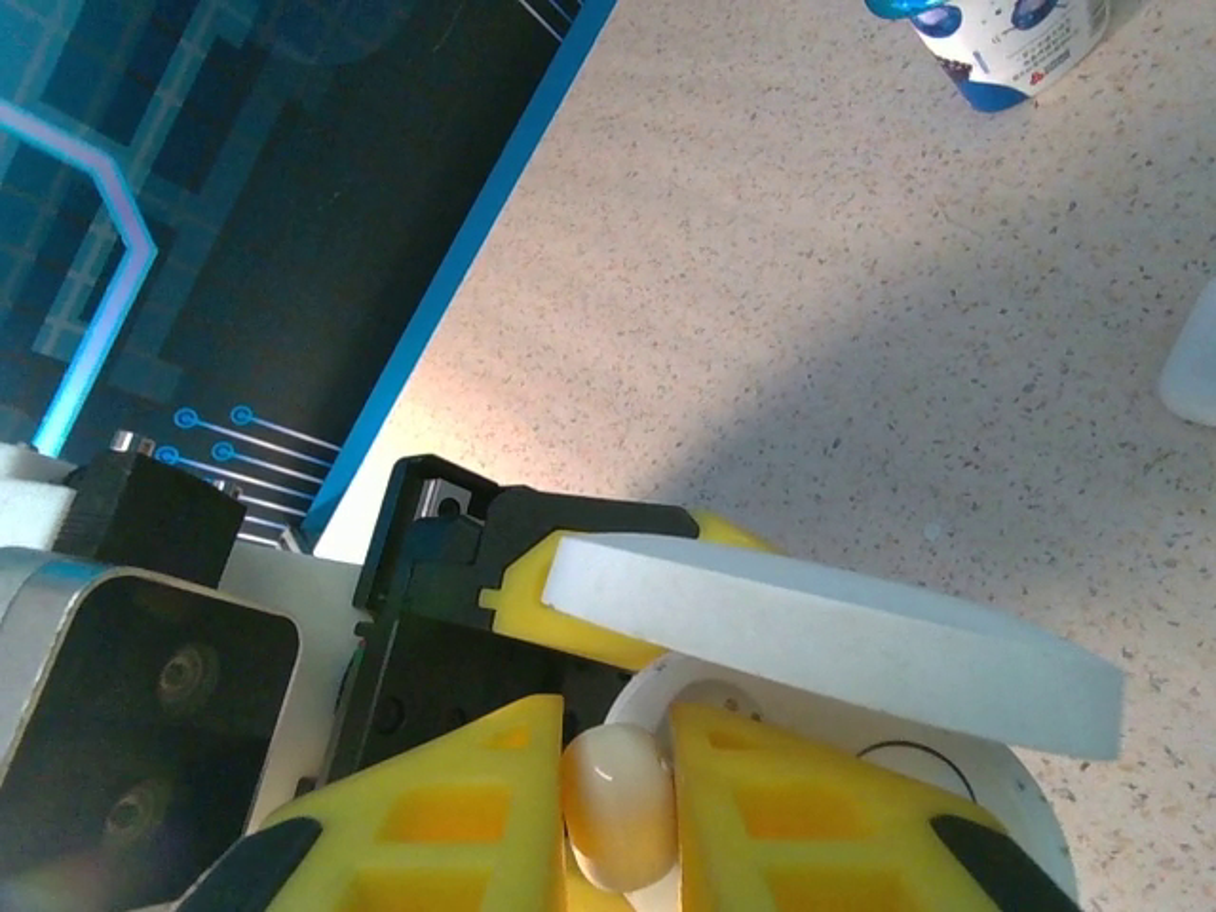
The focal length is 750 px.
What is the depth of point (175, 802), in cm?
9.9
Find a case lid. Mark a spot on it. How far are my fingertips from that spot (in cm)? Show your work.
Where the fingertips would meet: at (621, 740), depth ≈ 9.3 cm
Case lid: at (914, 654), depth ≈ 6.0 cm
Forward = object depth − fingertip depth = 6.0 − 9.3 = -3.3 cm
Right of the fingertips ≈ 2.3 cm
Down from the fingertips ≈ -1.9 cm
Distance = √(forward² + right² + down²) = √((-3.3)² + 2.3² + (-1.9)²) = 4.4 cm
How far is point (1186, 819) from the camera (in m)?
0.237
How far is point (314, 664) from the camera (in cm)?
14.2
